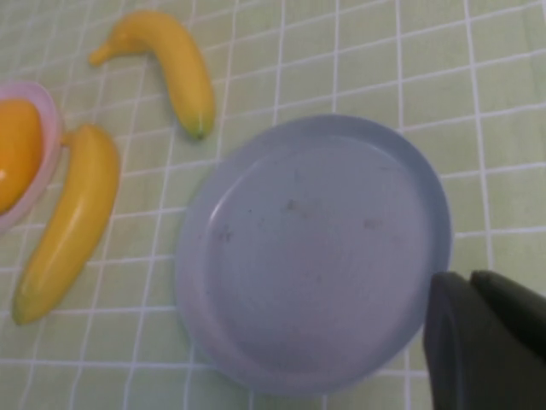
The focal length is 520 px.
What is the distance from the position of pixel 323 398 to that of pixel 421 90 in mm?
219

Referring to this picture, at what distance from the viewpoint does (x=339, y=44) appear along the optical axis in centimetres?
41.8

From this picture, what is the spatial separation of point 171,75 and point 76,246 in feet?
0.515

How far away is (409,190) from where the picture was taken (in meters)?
0.339

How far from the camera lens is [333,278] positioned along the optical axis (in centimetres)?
33.9

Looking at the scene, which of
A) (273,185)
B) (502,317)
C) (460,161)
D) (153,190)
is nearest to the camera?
(502,317)

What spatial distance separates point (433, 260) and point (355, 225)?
2.22 inches

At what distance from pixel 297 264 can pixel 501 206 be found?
5.22 inches

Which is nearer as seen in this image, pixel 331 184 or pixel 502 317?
pixel 502 317

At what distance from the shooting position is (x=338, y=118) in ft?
1.206

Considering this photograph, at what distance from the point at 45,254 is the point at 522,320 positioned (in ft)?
1.220

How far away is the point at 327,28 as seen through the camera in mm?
431

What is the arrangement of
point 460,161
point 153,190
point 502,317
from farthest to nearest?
point 153,190
point 460,161
point 502,317

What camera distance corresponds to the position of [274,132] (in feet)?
1.270

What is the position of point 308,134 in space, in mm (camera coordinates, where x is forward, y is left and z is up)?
(383, -27, 61)

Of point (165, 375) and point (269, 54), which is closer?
point (165, 375)

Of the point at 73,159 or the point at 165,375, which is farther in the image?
the point at 73,159

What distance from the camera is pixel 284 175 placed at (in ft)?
1.263

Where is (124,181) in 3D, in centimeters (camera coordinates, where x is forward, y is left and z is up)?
(45.5, 12.9, 3.0)

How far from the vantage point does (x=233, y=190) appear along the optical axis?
0.398 metres

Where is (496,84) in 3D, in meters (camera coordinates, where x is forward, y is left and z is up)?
(0.347, -0.149, 0.087)

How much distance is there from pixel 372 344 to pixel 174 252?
169mm

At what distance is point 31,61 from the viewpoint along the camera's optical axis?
59.9 cm
